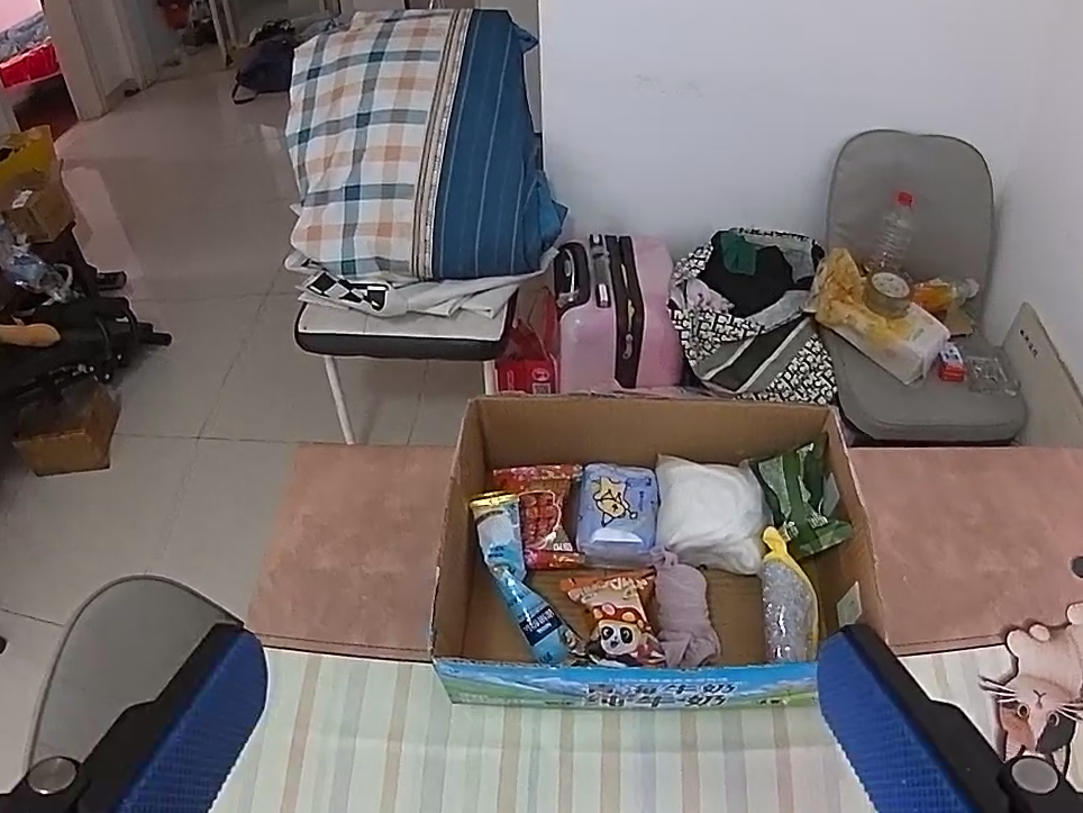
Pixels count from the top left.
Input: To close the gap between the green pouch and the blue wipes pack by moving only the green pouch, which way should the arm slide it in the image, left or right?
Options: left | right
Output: left
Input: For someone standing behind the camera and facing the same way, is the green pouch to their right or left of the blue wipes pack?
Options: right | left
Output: right
